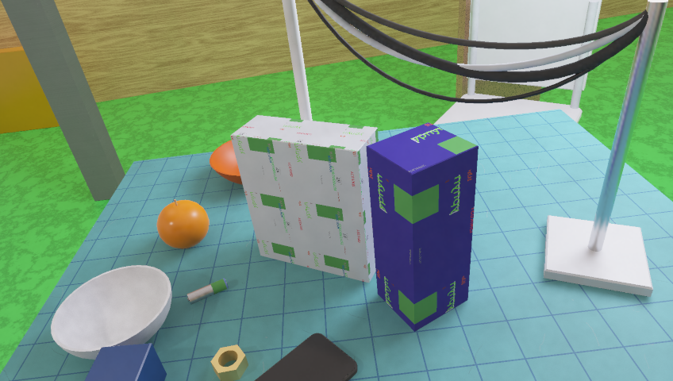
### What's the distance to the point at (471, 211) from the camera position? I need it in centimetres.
47.5 centimeters

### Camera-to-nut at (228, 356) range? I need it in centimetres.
50.6 centimeters

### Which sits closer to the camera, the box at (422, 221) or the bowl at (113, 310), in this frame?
The box

